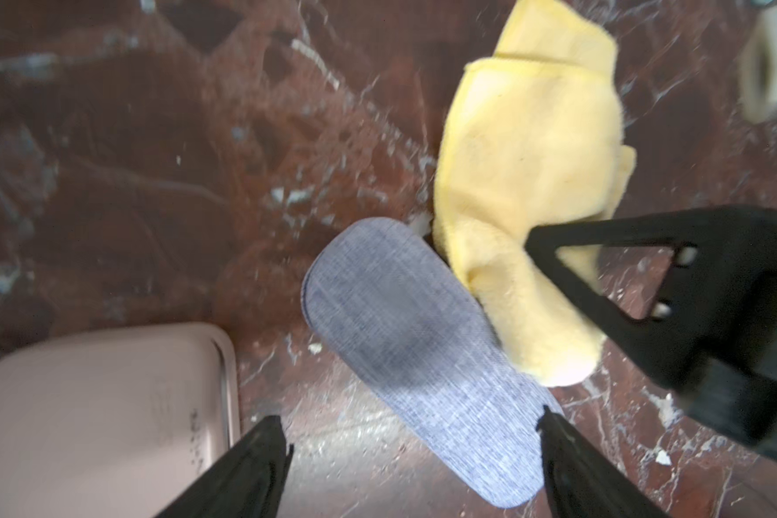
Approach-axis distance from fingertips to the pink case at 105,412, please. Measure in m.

About 0.009 meters.

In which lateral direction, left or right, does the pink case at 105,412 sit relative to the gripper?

Left.

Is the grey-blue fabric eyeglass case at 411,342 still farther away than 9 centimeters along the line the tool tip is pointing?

No.

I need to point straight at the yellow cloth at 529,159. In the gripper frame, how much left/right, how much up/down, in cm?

5.9 centimeters right; 6.4 centimeters up.

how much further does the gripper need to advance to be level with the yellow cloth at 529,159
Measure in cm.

About 9.0 centimeters.

